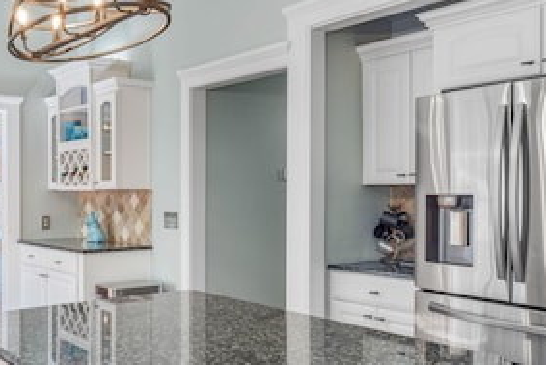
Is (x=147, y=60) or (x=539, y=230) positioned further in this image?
(x=147, y=60)

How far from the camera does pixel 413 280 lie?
10.6ft

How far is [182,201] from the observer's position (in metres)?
4.47

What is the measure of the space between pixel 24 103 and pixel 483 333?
407 cm

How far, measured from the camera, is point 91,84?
473 cm

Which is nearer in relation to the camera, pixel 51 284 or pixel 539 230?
pixel 539 230

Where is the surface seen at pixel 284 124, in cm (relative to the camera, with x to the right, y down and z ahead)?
(6, -44, 504)

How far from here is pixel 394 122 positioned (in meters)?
3.69

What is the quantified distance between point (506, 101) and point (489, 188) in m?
0.35

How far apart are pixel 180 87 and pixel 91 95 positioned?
0.75 metres

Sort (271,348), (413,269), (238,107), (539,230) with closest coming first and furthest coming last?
(271,348)
(539,230)
(413,269)
(238,107)

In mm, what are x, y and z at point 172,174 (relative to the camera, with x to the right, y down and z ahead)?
(-732, -55, 4577)

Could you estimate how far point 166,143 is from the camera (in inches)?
183

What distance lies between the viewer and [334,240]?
3.68 meters

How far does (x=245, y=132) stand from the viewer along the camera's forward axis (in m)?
4.75

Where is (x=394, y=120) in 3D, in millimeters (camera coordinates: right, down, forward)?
(630, -334, 3691)

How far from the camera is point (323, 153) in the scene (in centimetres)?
359

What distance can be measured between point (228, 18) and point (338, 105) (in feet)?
3.12

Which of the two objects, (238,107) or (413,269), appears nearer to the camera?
(413,269)

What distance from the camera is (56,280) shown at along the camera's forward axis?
4.73m

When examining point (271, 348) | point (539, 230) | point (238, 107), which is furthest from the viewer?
point (238, 107)

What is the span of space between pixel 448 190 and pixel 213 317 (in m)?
1.33

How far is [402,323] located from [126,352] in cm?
198
